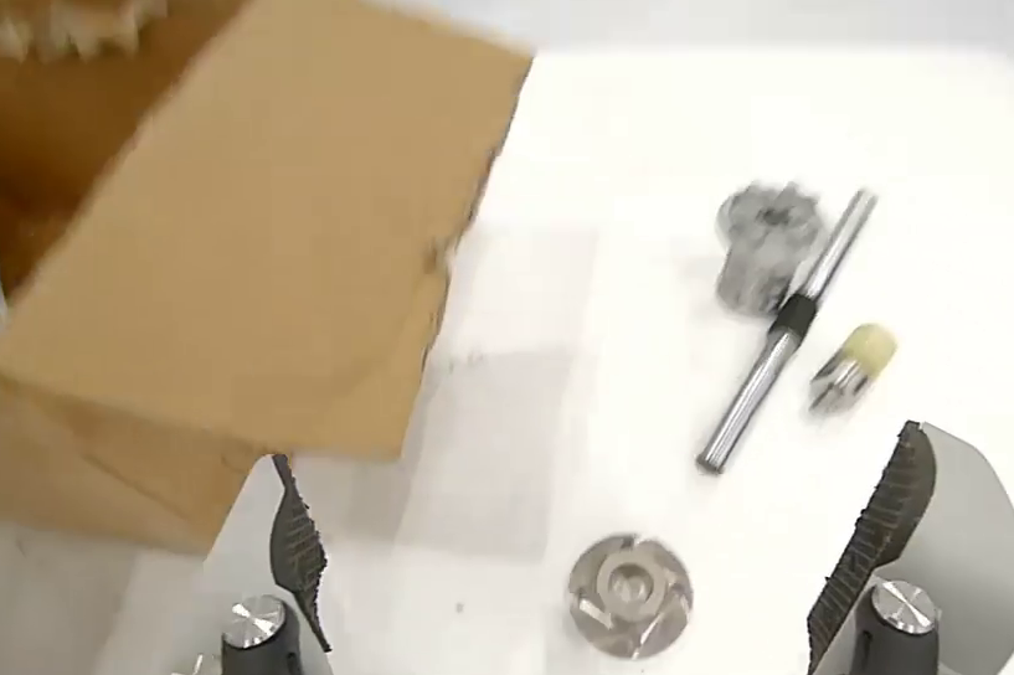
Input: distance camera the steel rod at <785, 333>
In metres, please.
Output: 0.319 m
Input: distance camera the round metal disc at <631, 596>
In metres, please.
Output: 0.271 m
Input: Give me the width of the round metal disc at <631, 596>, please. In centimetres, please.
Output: 5.7 cm
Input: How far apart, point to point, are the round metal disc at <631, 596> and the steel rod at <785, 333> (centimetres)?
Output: 16.1 cm
